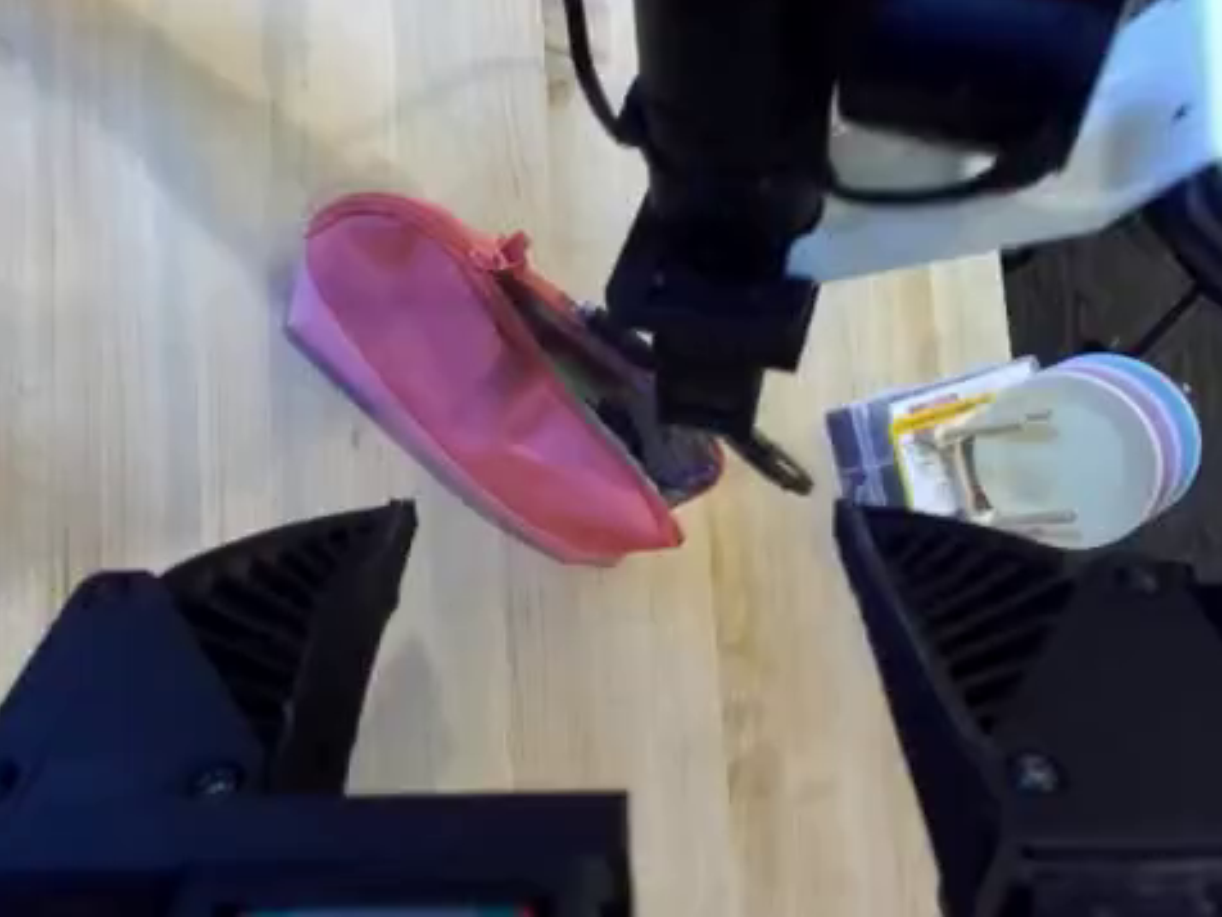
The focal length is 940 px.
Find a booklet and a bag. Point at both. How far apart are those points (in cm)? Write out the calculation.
Booklet: at (933, 466), depth ≈ 62.7 cm
Bag: at (450, 378), depth ≈ 43.5 cm
Gap in the image plane ≈ 29.2 cm
Depth gap = 62.7 − 43.5 = 19.2 cm
Total distance = √(gap in the image plane² + depth gap²) = √(29.2² + 19.2²) = 34.9 cm
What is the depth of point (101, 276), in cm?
41.7
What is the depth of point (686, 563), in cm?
56.0
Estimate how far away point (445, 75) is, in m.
0.52
